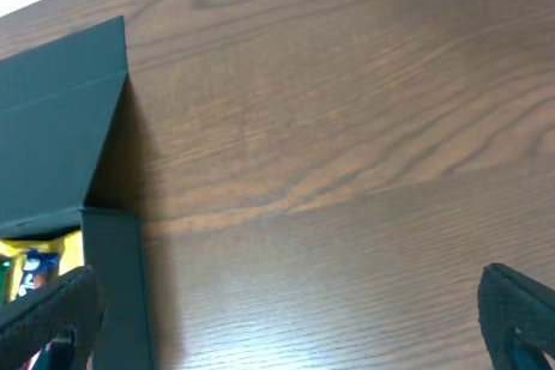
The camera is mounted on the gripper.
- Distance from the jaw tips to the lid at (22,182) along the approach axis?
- Still 26.2 cm.
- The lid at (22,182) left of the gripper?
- yes
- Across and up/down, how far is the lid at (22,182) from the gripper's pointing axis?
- The gripper should go 26.2 cm left and 11.5 cm down.
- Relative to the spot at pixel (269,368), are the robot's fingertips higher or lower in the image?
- The robot's fingertips are higher in the image.
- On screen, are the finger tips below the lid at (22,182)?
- Yes.
